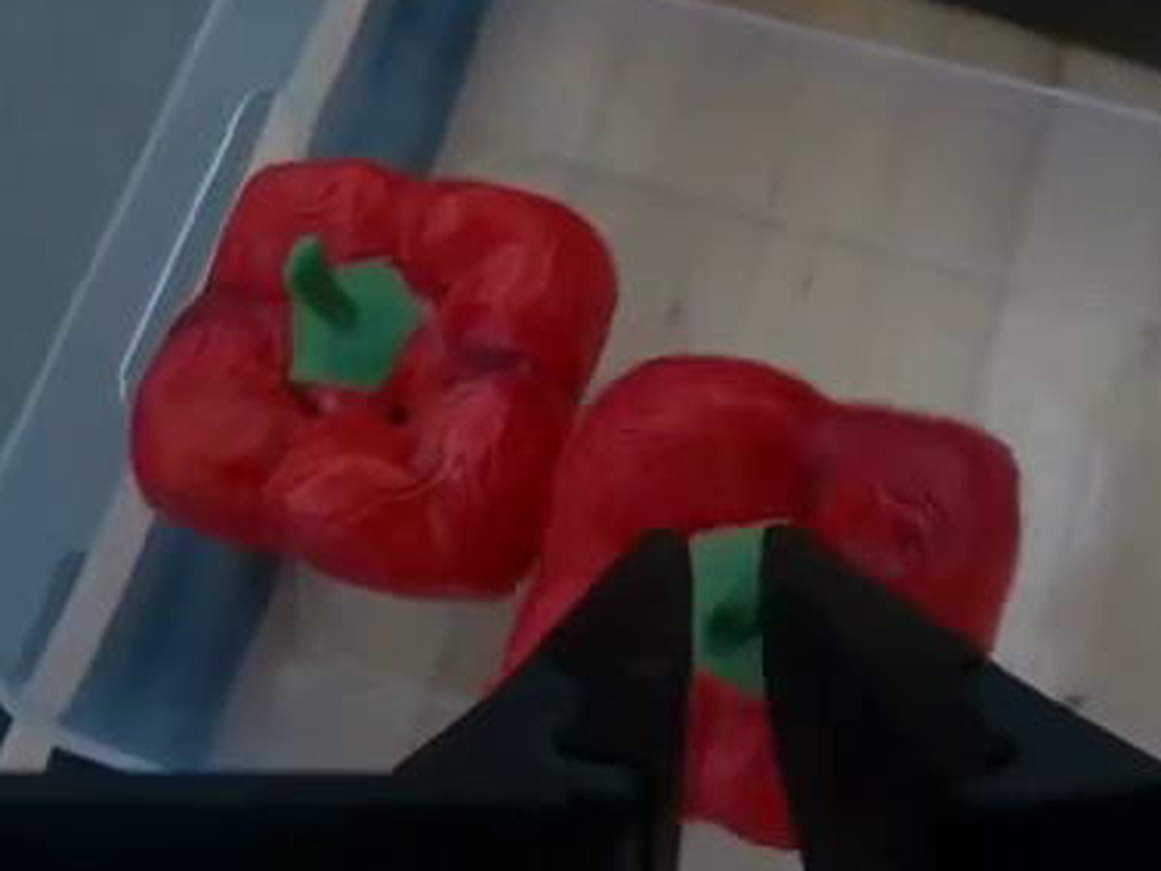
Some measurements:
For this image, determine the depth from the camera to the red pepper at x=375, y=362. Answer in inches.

4.8 in

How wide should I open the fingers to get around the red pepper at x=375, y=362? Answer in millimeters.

51 mm

